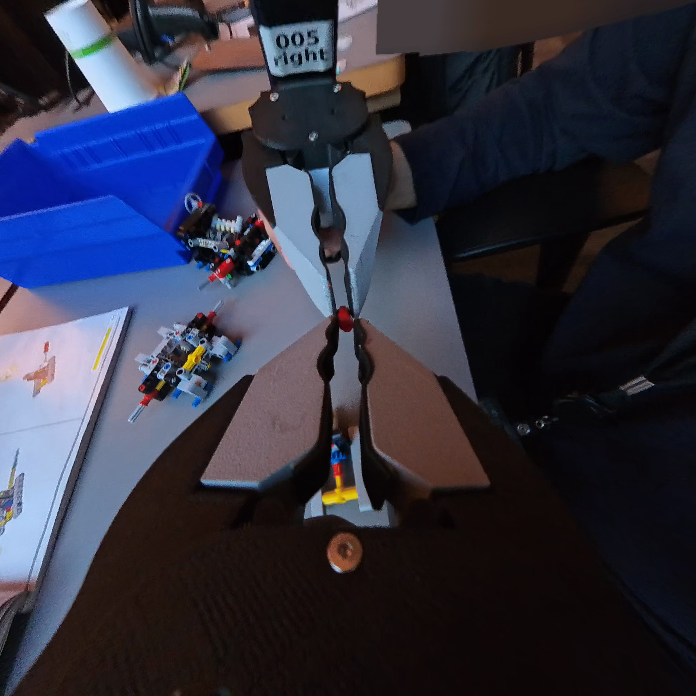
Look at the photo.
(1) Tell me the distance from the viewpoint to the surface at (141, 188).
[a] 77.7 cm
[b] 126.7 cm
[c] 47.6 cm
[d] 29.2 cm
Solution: [c]
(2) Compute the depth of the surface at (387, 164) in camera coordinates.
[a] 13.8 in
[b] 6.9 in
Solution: [b]
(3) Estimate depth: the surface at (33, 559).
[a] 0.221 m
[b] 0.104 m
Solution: [a]
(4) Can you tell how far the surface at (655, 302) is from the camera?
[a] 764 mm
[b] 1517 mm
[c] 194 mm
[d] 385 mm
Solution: [c]
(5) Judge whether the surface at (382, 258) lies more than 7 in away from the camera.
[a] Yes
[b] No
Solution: [a]
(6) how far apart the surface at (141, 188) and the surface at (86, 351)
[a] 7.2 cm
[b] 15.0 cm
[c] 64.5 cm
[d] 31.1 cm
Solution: [d]
